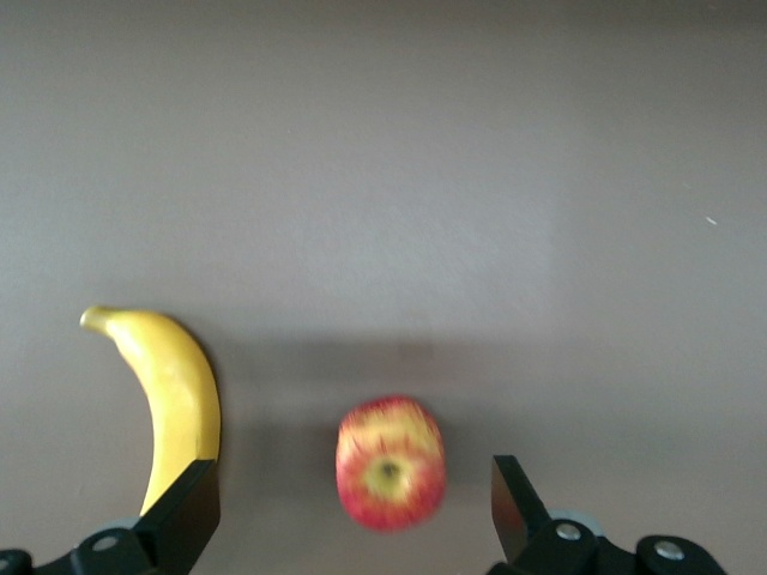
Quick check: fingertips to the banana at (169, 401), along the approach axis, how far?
12cm
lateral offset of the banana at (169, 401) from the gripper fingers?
Left 13cm
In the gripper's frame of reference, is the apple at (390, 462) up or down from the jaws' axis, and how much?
Down 4cm
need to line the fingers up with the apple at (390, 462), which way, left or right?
Right
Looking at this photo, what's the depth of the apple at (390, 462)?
27cm
